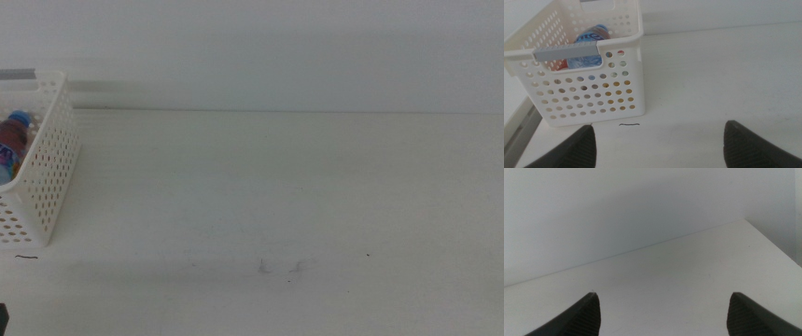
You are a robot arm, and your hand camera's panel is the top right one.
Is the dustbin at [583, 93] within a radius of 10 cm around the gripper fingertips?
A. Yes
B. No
B. No
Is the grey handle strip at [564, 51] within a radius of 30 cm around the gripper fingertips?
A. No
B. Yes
B. Yes
